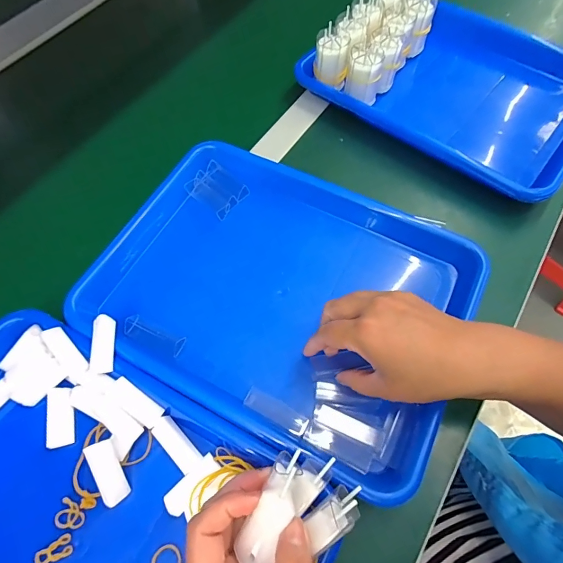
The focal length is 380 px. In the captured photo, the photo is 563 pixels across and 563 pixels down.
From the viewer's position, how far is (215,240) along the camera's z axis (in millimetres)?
402

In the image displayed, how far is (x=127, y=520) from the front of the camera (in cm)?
28.9

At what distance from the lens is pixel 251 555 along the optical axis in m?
0.213

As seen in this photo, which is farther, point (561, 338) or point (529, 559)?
point (561, 338)

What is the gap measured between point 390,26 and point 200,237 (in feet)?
1.086

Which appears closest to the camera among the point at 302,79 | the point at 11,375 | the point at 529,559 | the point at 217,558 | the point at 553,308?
the point at 217,558

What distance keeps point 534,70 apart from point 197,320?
0.531 meters

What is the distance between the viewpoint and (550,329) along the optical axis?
3.695ft

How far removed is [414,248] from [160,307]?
0.257 m

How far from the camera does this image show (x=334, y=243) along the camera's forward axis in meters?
0.387

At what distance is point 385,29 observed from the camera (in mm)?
434

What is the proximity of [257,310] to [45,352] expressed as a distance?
0.600ft

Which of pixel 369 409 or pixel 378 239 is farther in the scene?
pixel 378 239

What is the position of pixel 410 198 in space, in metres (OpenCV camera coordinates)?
(0.156, -0.100, 0.455)

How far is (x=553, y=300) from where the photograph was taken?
1.086 meters

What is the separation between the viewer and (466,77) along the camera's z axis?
517mm

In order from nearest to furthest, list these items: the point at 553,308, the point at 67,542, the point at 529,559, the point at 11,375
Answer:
1. the point at 529,559
2. the point at 67,542
3. the point at 11,375
4. the point at 553,308

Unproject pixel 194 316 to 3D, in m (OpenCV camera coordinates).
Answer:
(-0.084, 0.034, 0.361)

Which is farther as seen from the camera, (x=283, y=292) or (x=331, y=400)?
(x=283, y=292)

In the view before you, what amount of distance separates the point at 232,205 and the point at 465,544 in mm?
371

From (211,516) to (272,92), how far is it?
0.507 metres

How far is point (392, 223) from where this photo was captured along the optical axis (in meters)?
0.382

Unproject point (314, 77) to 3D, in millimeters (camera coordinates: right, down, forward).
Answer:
(42, -255, 472)
